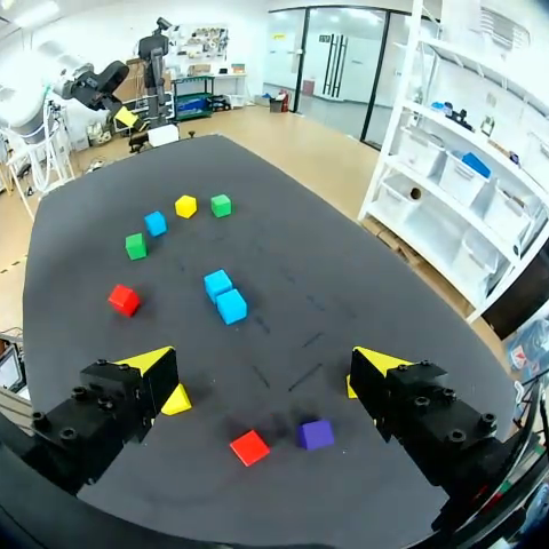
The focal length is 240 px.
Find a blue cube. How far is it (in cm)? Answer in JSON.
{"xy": [231, 303], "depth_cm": 30.1}
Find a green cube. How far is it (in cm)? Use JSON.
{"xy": [221, 203], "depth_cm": 44.2}
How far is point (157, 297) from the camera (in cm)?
32.6
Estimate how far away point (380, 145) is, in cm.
283.3
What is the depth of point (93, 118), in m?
2.439
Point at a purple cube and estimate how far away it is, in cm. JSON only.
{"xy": [315, 435], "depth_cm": 20.1}
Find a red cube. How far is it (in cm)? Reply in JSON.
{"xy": [124, 300], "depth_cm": 28.3}
